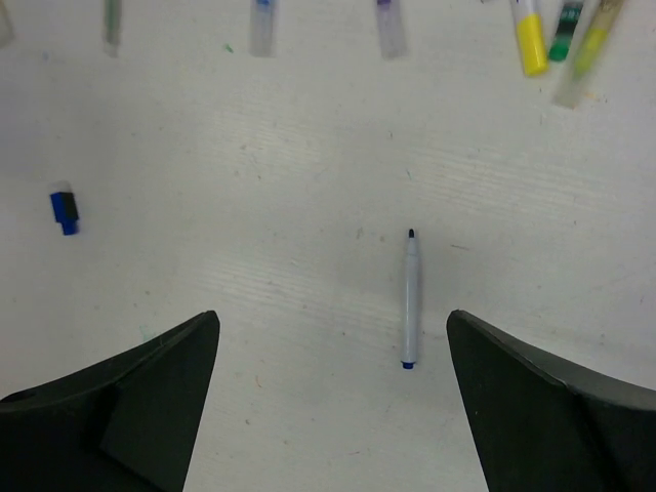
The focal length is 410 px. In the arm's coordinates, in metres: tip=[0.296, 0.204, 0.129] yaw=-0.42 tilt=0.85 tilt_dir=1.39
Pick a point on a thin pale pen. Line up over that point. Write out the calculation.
Thin pale pen: at (410, 297)
Where the gripper would land: (380, 269)
Error right in the picture ≈ 0.020 m
Error up in the picture ≈ -0.017 m
Picture right, in the arm's axes = (cos(yaw), sin(yaw)) = (cos(-0.42), sin(-0.42)) = (0.913, -0.408)
Picture up, in the arm's axes = (-sin(yaw), cos(yaw)) = (0.408, 0.913)
Move = error right × picture right + error up × picture up = 0.020 × (0.913, -0.408) + (-0.017) × (0.408, 0.913) = (0.011, -0.024) m
New position = tip + move = (0.296, 0.204) + (0.011, -0.024) = (0.307, 0.180) m
Length of the move = √(0.011² + (-0.024)²) = 0.026 m
Lined up already (within 0.02 m)? 0.026 ≥ 0.02, so no
